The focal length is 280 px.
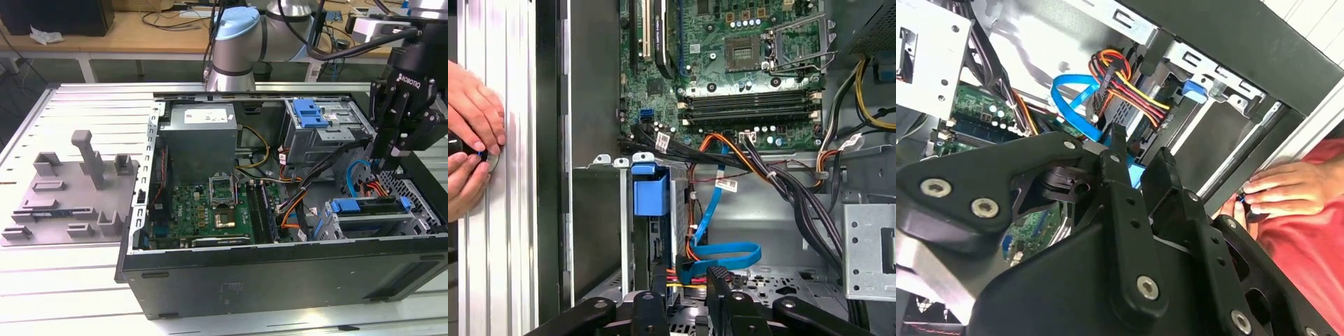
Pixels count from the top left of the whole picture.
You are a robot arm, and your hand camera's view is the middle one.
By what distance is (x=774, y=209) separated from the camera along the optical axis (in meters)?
0.343

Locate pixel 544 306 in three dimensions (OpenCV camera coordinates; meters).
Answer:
(-0.097, 0.104, 0.211)

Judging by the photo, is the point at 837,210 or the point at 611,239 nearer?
the point at 837,210

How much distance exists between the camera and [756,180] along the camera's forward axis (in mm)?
348

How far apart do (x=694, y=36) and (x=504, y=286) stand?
461 mm

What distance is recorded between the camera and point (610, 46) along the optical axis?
0.337 metres

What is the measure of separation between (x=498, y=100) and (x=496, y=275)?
0.897 ft

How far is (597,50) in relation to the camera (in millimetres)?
295

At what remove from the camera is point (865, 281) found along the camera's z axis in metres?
0.175

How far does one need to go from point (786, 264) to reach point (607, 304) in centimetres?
29.2

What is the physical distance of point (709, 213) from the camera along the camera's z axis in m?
0.291

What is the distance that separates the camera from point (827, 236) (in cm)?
25.5

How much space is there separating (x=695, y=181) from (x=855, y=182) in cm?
16.5

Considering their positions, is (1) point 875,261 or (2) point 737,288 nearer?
(1) point 875,261

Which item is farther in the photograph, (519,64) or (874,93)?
(519,64)

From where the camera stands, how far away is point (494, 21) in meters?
0.446

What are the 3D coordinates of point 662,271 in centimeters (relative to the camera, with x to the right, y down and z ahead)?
(-0.4, 5.2, 14.6)
